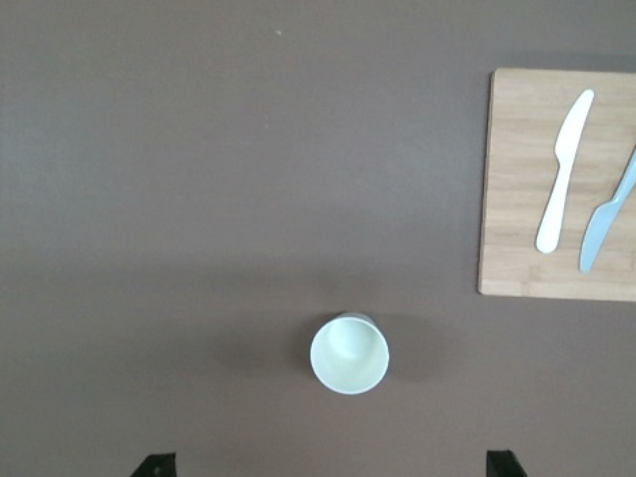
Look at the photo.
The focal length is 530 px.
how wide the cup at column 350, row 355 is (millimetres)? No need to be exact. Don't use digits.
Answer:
seventy-nine millimetres
